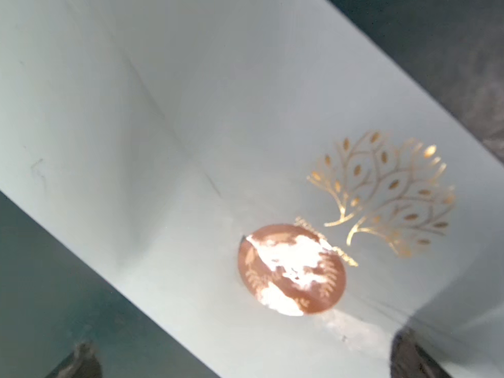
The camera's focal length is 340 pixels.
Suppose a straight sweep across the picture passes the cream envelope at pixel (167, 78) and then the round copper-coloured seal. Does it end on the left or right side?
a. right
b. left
a
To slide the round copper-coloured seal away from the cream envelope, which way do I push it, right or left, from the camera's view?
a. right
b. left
a
